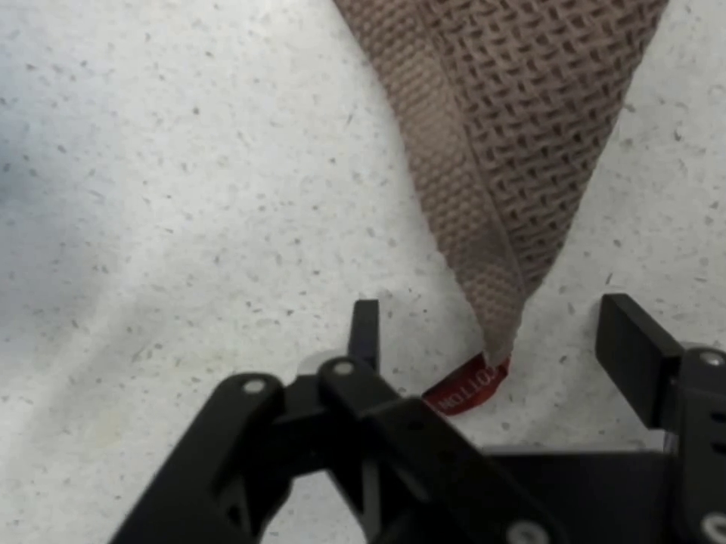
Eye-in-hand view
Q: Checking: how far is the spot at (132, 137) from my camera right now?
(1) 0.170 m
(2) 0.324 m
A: 1
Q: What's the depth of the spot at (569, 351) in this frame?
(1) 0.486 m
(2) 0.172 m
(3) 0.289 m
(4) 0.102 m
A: 2
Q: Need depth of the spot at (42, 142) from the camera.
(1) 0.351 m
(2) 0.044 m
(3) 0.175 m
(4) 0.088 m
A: 3
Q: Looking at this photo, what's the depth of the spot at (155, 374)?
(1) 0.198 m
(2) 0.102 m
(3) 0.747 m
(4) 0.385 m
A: 1
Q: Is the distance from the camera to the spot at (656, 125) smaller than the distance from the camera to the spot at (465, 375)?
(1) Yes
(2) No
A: 1
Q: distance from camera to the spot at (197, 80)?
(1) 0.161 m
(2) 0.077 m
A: 1
